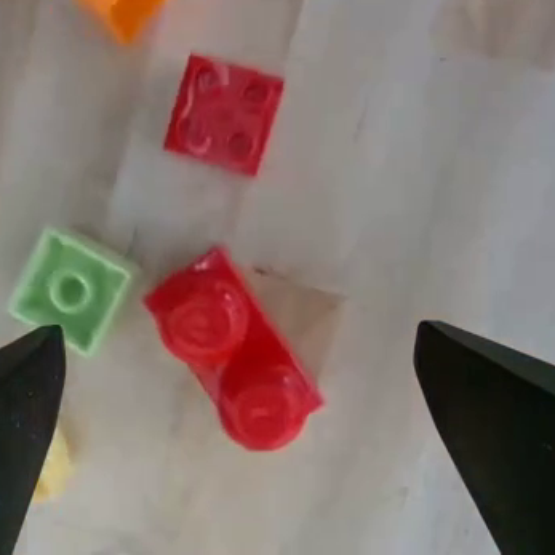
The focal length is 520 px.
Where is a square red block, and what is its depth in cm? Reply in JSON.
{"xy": [226, 114], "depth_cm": 16.4}
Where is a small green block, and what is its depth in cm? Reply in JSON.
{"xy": [67, 291], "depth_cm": 17.2}
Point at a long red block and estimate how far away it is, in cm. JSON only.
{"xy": [231, 347], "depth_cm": 15.7}
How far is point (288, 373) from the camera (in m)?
0.16
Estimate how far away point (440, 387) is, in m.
0.10
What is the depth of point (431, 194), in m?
0.18
